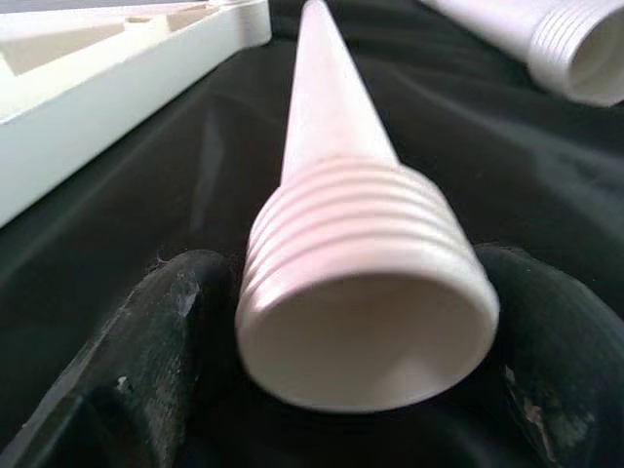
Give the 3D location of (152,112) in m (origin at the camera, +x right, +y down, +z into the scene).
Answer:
(-0.103, -0.075, 0.252)

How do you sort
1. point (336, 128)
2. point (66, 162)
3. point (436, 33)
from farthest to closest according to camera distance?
1. point (436, 33)
2. point (66, 162)
3. point (336, 128)

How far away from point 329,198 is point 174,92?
0.24 m

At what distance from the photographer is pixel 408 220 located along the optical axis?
0.07 m

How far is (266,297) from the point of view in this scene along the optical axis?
6.6cm

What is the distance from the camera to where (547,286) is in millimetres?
68

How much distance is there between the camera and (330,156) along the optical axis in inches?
3.48

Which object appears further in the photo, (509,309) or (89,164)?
(89,164)

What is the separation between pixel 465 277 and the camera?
66 millimetres

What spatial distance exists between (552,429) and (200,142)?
0.19 m

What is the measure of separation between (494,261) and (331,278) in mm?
38

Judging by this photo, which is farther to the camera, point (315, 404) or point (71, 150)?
point (71, 150)

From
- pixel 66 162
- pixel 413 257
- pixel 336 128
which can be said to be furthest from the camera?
pixel 66 162

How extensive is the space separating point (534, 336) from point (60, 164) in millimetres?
212

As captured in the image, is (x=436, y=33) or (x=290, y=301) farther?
(x=436, y=33)

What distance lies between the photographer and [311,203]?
7.2 cm

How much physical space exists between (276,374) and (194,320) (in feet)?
0.06

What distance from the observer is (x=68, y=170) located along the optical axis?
198 mm

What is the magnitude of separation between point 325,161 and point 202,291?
0.04 meters

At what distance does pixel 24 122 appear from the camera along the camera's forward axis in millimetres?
174

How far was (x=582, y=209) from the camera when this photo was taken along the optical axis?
0.13 meters

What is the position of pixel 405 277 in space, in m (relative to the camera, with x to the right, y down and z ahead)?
(0.014, 0.007, 0.060)

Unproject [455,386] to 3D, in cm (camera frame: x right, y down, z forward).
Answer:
(3.2, 3.5, 8.7)
